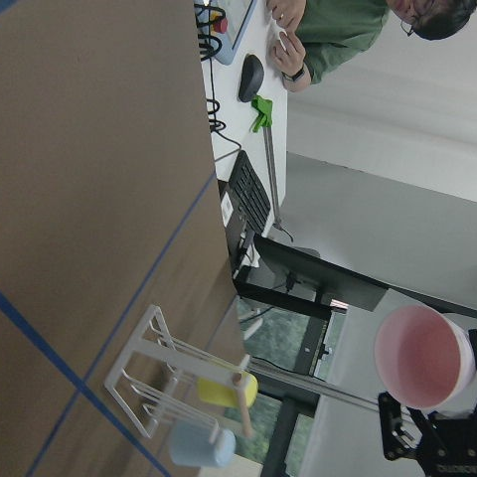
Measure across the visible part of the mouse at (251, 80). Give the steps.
Physical span ≈ 10.2 cm
Edges: (248, 101), (255, 56)
Span in the image = sqrt((255 - 248)^2 + (101 - 56)^2) = 46 px
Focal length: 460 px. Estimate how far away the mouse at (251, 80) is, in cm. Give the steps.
Depth = focal length * physical span / span in the image = 460 * 10.2 / 46 = 102.0 cm
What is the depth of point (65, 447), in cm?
57.1
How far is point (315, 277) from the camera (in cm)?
114.5
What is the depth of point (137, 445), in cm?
79.1
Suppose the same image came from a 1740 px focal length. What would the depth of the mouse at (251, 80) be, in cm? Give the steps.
Depth = focal length * physical span / span in the image = 1740 * 10.2 / 46 = 385.8 cm
